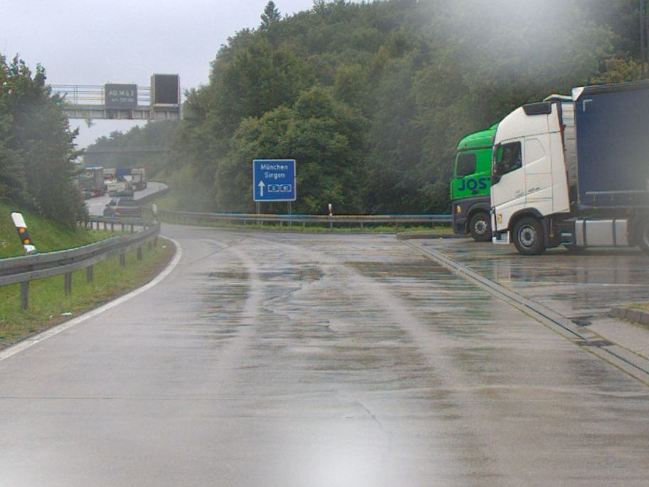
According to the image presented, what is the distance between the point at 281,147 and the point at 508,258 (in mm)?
41267

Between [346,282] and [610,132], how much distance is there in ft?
32.7

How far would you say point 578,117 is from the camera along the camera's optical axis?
2877cm

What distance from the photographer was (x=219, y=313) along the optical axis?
50.6 ft

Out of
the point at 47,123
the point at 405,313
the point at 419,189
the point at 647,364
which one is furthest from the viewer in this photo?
the point at 419,189

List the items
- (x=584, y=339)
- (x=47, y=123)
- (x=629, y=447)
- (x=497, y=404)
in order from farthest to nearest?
(x=47, y=123) → (x=584, y=339) → (x=497, y=404) → (x=629, y=447)

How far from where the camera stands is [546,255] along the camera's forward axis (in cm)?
2980

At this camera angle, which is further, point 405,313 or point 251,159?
point 251,159

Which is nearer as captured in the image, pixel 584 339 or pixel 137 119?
pixel 584 339

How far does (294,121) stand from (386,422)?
213ft

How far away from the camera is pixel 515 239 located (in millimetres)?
30961

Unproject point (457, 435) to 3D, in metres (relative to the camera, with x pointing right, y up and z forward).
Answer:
(0.88, -1.20, 7.59)

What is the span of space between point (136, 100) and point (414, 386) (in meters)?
54.3

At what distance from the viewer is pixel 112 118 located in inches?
2448

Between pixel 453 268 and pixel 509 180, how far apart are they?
558cm

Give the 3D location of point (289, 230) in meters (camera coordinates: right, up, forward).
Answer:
(-1.87, 0.69, 61.32)

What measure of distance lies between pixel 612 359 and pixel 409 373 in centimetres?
234

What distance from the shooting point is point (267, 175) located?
6658 cm

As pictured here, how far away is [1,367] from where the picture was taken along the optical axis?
10.4 meters

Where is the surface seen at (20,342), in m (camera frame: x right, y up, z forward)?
(-3.22, -0.99, 12.20)

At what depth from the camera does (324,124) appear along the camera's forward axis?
7108cm

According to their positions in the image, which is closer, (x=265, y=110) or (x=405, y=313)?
(x=405, y=313)

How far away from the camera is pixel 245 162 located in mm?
71604
